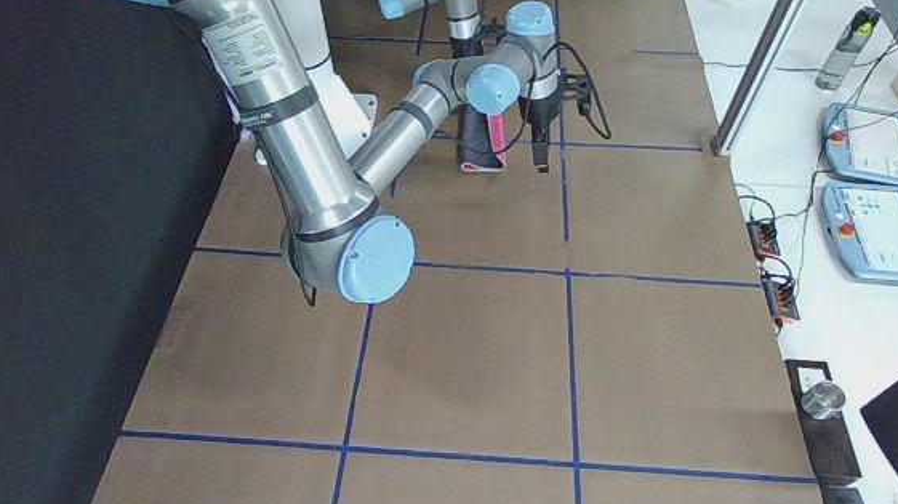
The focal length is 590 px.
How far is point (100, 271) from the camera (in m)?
1.08
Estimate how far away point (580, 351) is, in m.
1.13
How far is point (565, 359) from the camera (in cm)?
112.3
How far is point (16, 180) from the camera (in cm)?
84.5
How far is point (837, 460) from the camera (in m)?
1.05
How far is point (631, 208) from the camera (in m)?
1.34
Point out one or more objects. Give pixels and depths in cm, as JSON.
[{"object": "grey water bottle", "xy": [855, 36], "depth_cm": 165.0}, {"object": "aluminium frame post", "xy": [778, 50], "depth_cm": 118.5}, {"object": "small metal cup", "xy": [818, 400], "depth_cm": 108.3}, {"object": "black mat strip", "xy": [834, 458], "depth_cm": 105.2}]
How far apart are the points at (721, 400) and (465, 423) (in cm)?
46.9
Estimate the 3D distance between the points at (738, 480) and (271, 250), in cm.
100.2
